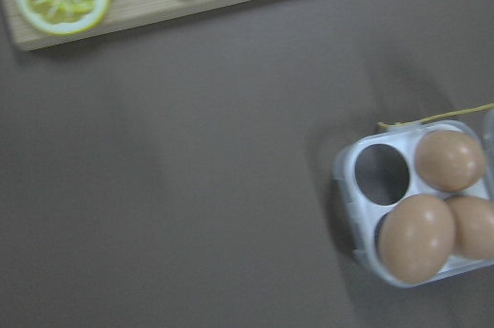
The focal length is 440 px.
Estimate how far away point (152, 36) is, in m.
0.328
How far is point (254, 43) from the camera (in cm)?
33.9
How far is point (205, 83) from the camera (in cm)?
32.7
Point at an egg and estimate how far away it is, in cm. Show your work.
Pixel: (417, 233)
Edge pixels: (387, 268), (448, 207)
Size in pixels = √((448 - 387)² + (268 - 207)²) = 86 px
Real size ≈ 5.5 cm
Distance = focal length × real size / size in pixels = 440 × 5.5 / 86 = 28.1 cm
